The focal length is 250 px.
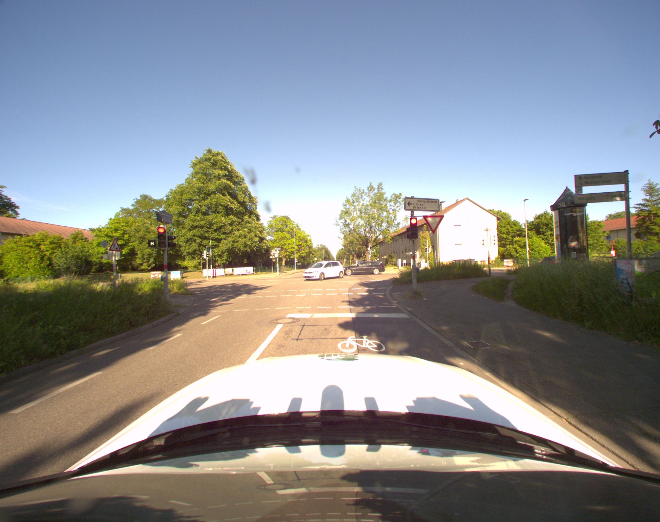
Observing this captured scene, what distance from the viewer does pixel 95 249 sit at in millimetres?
30672

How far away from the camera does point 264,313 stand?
7.47 metres

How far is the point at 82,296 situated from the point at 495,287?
12.2 metres

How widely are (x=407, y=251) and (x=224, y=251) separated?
113 ft

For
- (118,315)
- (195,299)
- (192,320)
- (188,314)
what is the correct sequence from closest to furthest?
(118,315), (192,320), (188,314), (195,299)

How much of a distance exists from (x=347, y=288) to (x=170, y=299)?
7.94 meters

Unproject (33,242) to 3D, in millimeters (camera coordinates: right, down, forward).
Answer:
(-37966, -2164, 31122)

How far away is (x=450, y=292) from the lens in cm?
959

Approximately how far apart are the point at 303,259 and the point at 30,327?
6144cm

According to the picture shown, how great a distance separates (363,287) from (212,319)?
8.34 m

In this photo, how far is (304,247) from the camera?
175 ft

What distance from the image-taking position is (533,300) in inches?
262

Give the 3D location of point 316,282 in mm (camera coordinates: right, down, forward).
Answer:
(-1407, 1689, 18673)

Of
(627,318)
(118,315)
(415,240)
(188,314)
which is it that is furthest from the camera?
(415,240)

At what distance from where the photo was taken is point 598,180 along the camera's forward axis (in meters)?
5.21

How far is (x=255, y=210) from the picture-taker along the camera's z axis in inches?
1648

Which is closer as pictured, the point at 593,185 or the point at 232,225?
the point at 593,185

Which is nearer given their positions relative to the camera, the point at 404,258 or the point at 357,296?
the point at 357,296

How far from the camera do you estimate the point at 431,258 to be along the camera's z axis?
33095 mm

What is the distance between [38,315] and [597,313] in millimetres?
11196

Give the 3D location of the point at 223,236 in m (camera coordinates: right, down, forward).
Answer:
(-13.59, -2.83, 30.30)

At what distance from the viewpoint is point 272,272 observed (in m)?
35.7

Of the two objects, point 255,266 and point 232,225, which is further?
point 255,266
